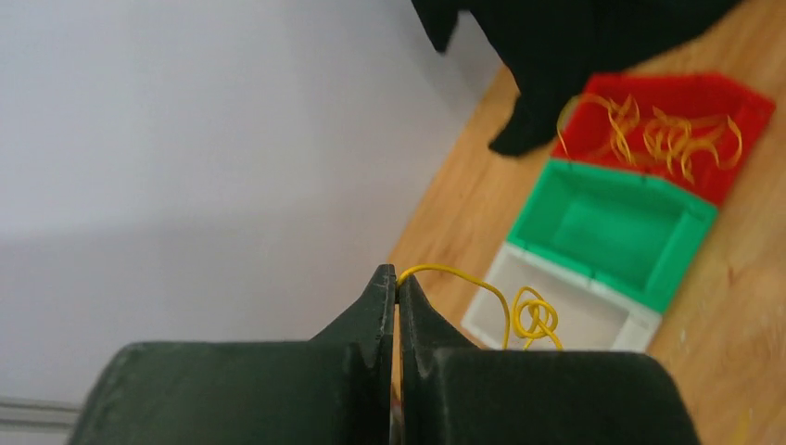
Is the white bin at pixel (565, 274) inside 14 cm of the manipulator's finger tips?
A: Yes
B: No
B: No
